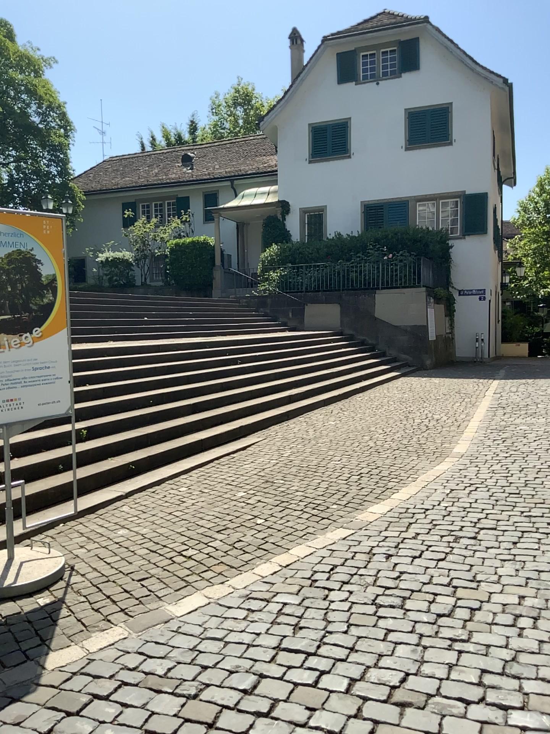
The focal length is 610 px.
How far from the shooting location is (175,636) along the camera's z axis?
311cm

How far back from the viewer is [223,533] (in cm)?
443

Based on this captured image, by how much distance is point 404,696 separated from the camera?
8.28ft

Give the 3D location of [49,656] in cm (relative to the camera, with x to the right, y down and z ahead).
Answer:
(-110, 141, 296)

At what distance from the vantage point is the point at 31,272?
152 inches

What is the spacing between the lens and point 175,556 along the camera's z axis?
4.09 metres

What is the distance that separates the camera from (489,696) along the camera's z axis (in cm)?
249

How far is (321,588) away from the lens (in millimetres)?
3604

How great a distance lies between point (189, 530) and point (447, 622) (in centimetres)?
202

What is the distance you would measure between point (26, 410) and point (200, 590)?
1577mm

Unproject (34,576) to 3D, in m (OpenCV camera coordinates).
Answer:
(-1.46, 1.27, 3.68)

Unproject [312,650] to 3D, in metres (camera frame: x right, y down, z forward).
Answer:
(0.17, 1.35, 2.89)

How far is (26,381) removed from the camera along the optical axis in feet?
12.7

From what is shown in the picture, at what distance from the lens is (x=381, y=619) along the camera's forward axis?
10.4 feet
